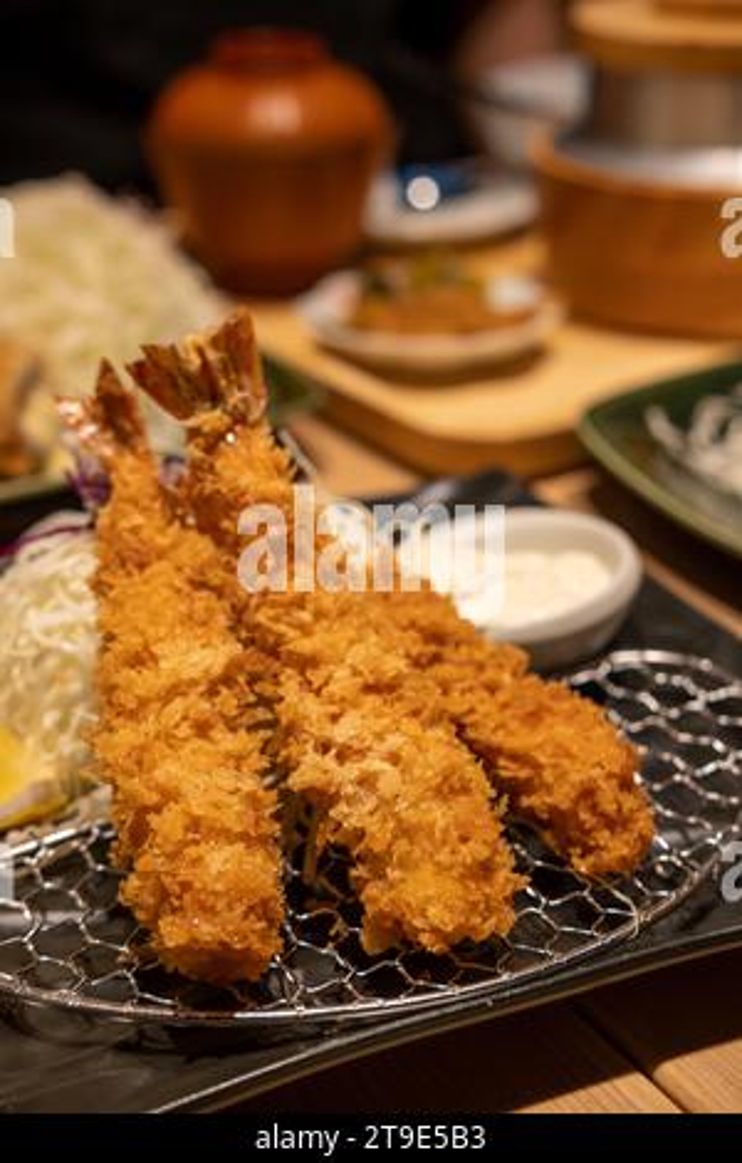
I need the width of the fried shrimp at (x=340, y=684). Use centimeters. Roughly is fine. 3 cm, roughly.
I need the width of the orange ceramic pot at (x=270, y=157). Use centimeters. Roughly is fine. 10 cm, roughly.
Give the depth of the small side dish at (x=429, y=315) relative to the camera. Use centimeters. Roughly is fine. Maybe 80 cm.
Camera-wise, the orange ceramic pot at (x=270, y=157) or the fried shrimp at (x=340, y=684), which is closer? Going with the fried shrimp.
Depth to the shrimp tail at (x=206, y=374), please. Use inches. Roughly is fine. It's 22 in away.
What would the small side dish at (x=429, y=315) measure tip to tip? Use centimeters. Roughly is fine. I'd say 9 cm.
